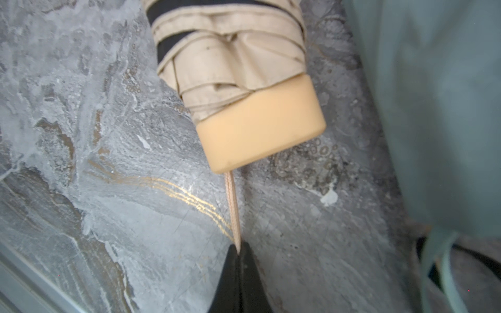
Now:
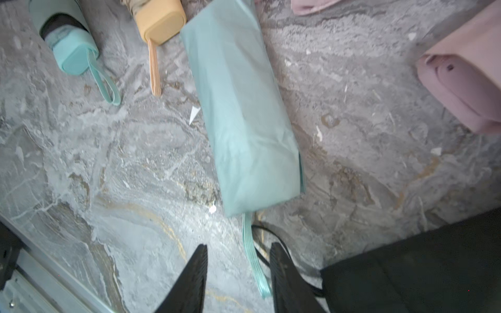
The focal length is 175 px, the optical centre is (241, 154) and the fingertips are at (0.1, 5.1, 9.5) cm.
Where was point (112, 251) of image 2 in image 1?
[121, 255]
